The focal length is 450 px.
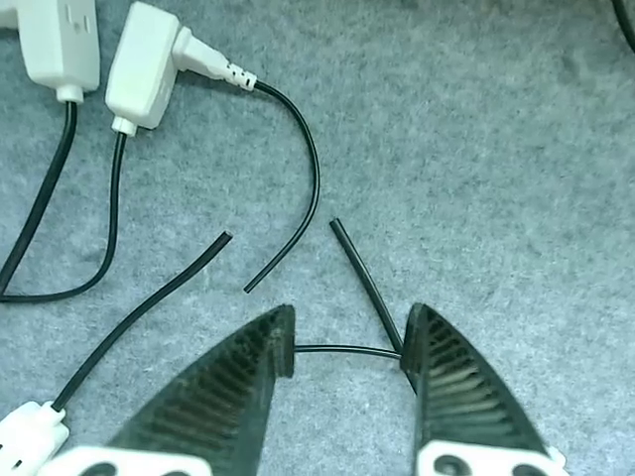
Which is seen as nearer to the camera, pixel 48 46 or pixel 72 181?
pixel 48 46

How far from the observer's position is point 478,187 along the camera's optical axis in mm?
233

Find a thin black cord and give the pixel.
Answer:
[341,349]

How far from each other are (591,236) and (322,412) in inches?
6.67

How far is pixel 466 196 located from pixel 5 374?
255 millimetres

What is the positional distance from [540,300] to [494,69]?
0.122 m

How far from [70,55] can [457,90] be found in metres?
0.181

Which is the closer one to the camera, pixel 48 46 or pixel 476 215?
pixel 48 46

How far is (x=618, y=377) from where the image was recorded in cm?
24.2

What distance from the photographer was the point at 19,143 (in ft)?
0.737

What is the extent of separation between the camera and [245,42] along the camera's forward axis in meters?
0.224

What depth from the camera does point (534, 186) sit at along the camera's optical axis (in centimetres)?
23.4

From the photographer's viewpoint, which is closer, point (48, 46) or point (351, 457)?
point (48, 46)

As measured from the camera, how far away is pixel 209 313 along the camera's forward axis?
232 mm

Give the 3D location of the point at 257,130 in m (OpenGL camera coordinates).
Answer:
(-0.037, 0.055, -0.228)

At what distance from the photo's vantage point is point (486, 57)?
22.8cm

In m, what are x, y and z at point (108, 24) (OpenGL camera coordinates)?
(-0.109, 0.106, -0.221)

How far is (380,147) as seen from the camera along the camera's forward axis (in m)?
0.230
